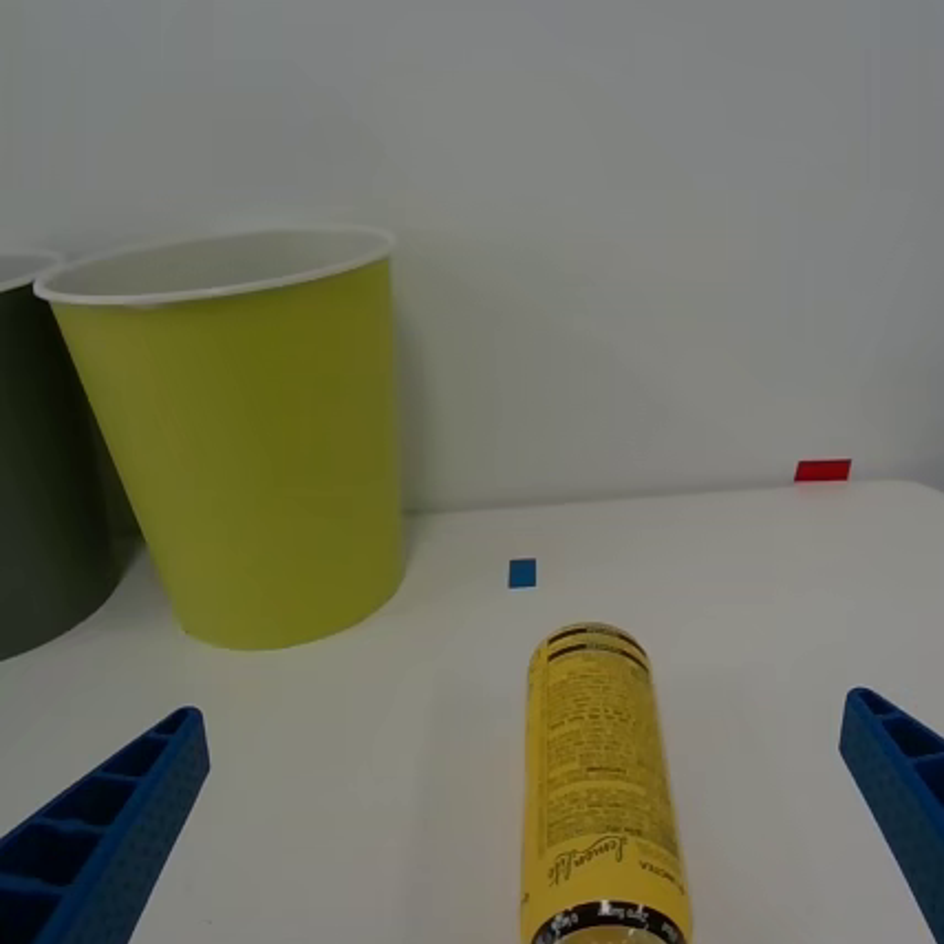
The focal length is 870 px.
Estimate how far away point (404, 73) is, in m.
0.558
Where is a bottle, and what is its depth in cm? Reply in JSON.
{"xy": [603, 803], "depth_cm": 32.8}
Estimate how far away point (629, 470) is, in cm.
68.9
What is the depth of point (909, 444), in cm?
68.5
